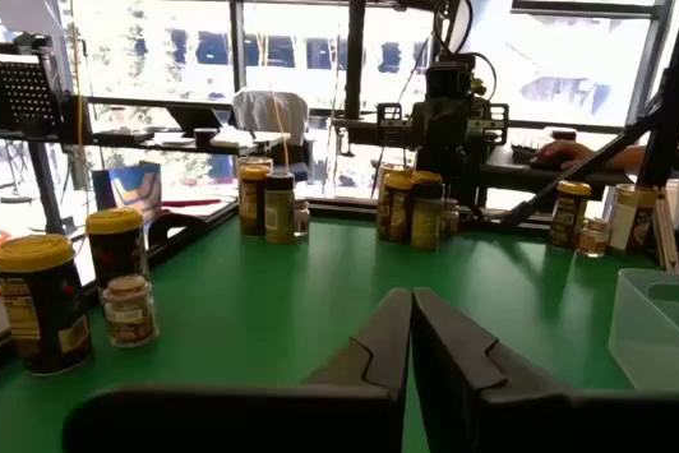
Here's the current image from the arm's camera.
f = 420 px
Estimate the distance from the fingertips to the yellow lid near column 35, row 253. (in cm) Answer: 33.0 cm
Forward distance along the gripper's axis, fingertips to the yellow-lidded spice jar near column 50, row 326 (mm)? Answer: 183 mm
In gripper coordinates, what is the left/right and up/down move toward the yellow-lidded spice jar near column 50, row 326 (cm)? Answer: left: 26.7 cm, then down: 12.5 cm
